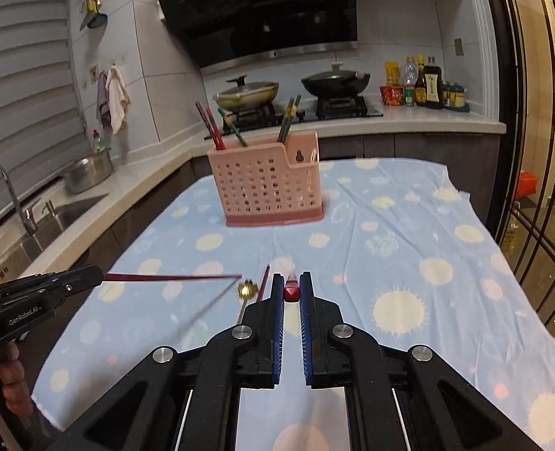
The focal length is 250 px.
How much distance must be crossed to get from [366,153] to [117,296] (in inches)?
34.57

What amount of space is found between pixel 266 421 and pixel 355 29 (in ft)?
4.76

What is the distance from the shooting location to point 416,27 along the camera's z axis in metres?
0.95

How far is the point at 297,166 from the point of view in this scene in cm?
40.0

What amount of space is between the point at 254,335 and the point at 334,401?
176 millimetres

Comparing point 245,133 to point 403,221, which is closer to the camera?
point 403,221

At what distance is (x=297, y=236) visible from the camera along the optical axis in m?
0.42

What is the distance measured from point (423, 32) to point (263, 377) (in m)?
1.65

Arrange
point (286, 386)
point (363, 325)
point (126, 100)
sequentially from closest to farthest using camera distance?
1. point (286, 386)
2. point (363, 325)
3. point (126, 100)

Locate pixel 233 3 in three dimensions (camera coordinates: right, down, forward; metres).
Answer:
(-0.216, -0.976, 0.803)

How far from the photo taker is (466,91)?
880 mm

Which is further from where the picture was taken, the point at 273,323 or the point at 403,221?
the point at 403,221

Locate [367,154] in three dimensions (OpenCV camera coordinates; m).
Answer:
(0.328, -0.262, 0.879)

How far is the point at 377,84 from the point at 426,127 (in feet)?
2.00

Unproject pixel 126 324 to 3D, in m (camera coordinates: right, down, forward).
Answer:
(-0.220, 0.142, 0.303)

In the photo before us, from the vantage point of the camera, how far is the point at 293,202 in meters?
0.43

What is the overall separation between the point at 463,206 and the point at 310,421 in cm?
44.6

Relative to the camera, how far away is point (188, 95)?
1.18m

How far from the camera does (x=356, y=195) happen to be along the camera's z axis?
0.50m

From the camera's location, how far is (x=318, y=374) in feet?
0.20

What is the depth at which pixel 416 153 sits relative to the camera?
2.743 feet

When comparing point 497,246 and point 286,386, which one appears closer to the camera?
point 286,386

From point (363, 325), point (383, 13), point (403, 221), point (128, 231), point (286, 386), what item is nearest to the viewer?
point (286, 386)
